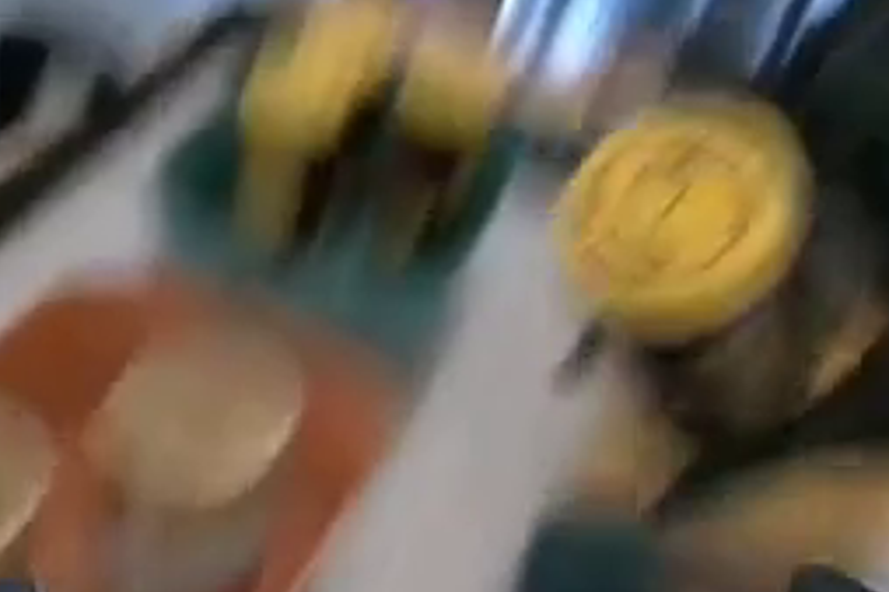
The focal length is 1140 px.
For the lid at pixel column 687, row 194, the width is 6.4 centimetres.
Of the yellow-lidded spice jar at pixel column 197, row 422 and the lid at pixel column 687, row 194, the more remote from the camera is the yellow-lidded spice jar.
